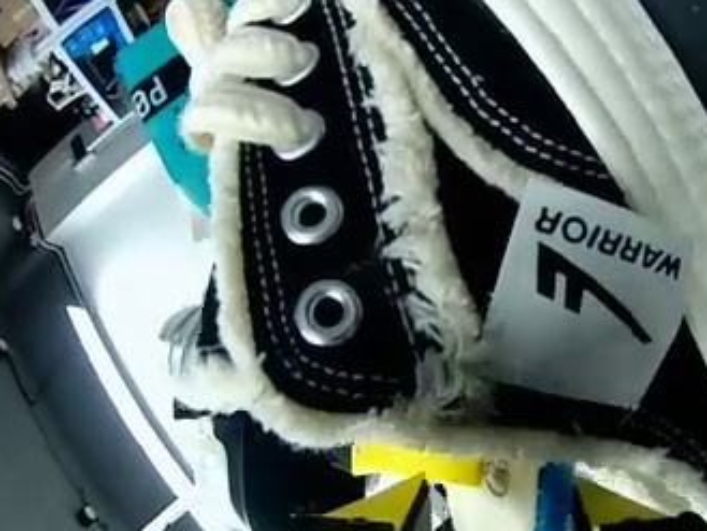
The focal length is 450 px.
camera range to point (166, 435): 2.68 metres
point (357, 179) camera distance: 0.08 metres
farther object (point (607, 342) | point (151, 450)): point (151, 450)
point (188, 218) depth from viewpoint: 2.99 metres
distance from camera to point (422, 188): 0.08 metres
